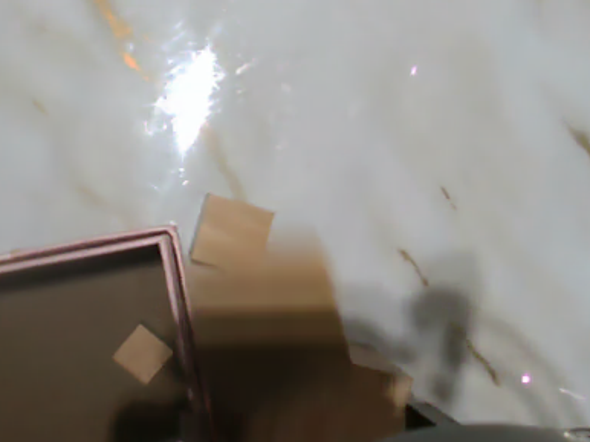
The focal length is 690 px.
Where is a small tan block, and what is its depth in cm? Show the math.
Location: (142, 355)
Edges: (125, 340), (159, 368)
Size in pixels = sqrt((159 - 125)**2 + (368 - 340)**2) = 44 px
Real size ~ 2.0 cm
Distance from the camera = focal length * real size / size in pixels = 690 * 2.0 / 44 = 31.4 cm
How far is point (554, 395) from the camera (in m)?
0.34
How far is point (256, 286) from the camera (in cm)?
30.9
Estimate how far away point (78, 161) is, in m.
0.32
